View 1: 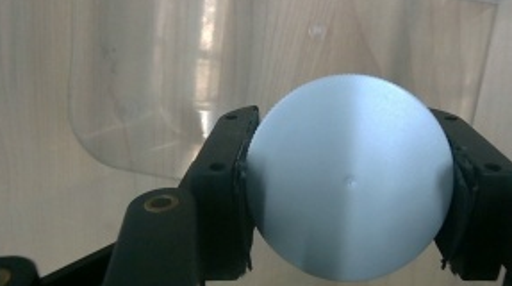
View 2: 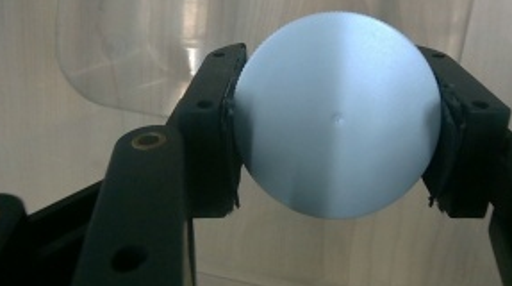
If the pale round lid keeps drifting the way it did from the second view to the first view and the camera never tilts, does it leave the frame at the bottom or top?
Bottom.

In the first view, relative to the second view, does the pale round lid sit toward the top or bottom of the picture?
Bottom.

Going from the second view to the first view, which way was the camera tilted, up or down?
Up.

